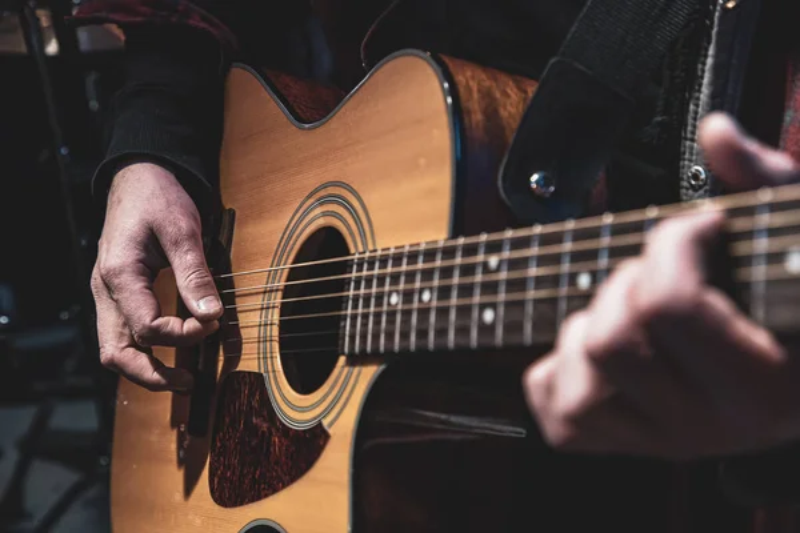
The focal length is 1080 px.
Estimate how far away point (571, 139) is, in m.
0.556
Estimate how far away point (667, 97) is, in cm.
59.1
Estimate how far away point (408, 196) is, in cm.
56.9
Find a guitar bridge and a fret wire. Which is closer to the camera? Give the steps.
Guitar bridge: pixel (214, 340), depth ~ 72.5 cm
Fret wire: pixel (531, 287), depth ~ 48.4 cm
Compare the depths: 48.4 < 72.5
Closer: fret wire
